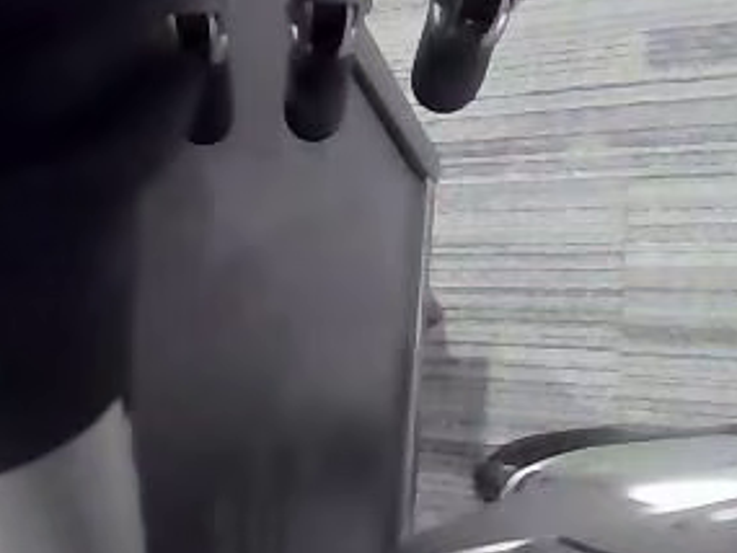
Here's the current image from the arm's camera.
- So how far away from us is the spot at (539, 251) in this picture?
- The spot at (539, 251) lies at roughly 25.9 in from the camera.
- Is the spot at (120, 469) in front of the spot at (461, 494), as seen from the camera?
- yes
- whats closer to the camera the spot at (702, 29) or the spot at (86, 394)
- Of the spot at (702, 29) and the spot at (86, 394), nearest the camera position is the spot at (86, 394).
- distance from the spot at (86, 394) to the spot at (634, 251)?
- The real-world distance between the spot at (86, 394) and the spot at (634, 251) is approximately 24.5 in.
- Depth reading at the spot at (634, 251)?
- The spot at (634, 251) is at a depth of 25.2 in.
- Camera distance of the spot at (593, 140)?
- Along the camera's viewing axis, the spot at (593, 140) is 26.3 in out.
